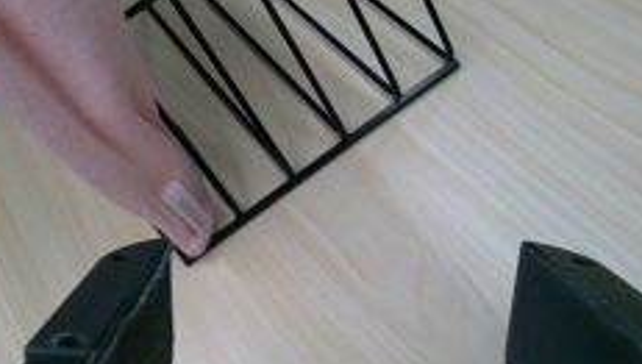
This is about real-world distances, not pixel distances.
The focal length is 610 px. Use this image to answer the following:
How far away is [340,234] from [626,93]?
13.4 centimetres

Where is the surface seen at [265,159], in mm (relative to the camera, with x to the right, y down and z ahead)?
(-28, -11, 300)

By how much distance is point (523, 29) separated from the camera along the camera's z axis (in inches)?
11.79

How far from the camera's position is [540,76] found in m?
0.282

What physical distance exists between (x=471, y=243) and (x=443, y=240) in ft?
0.037

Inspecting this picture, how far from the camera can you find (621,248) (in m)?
0.232

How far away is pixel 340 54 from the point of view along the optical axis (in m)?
0.323

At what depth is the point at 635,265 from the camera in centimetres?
22.7

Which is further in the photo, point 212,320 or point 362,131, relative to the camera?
point 362,131

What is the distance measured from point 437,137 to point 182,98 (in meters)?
0.145

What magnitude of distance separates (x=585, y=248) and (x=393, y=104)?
0.355 ft

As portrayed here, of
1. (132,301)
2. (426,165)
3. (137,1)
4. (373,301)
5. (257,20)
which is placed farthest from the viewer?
(137,1)

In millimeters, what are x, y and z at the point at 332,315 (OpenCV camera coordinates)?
(4, 55, 248)

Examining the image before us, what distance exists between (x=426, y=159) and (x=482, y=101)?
0.126 feet

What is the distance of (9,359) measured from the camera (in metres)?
0.278

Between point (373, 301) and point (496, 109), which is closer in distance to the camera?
point (373, 301)

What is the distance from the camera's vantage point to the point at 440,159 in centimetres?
27.3

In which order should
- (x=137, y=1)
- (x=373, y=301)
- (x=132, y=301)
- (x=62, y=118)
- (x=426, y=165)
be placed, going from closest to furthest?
(x=132, y=301)
(x=62, y=118)
(x=373, y=301)
(x=426, y=165)
(x=137, y=1)

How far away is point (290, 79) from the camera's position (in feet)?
1.054

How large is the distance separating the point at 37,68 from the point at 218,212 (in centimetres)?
11.3

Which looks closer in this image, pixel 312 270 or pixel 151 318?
pixel 151 318

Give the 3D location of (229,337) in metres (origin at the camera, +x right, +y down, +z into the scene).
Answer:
(-0.040, 0.067, 0.254)

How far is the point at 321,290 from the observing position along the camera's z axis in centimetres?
25.5
